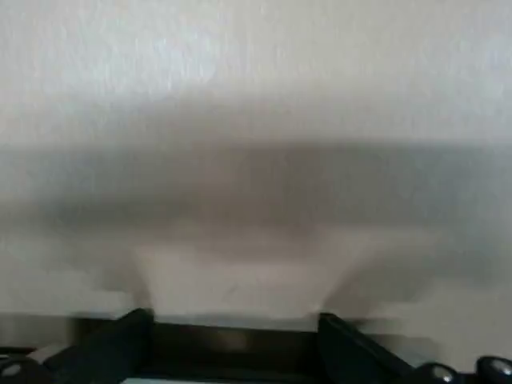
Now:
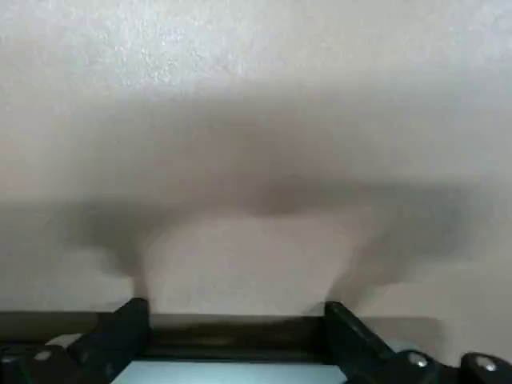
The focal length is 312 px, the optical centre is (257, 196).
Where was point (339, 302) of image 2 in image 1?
on the gripper
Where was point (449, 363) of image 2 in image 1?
on the gripper
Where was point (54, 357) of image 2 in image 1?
on the gripper
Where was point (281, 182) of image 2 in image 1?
out of view
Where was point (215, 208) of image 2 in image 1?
out of view
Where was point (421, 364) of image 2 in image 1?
on the gripper
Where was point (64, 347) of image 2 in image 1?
on the gripper
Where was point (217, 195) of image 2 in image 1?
out of view
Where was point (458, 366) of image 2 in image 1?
on the gripper
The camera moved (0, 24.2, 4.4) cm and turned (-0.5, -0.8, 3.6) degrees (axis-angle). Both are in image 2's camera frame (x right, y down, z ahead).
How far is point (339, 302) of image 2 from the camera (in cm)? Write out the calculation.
In image 1: it moves with the camera, so can't triangulate
Depth ≈ 12.9 cm
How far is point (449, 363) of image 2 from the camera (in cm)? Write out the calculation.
In image 1: it moves with the camera, so can't triangulate
Depth ≈ 8.7 cm
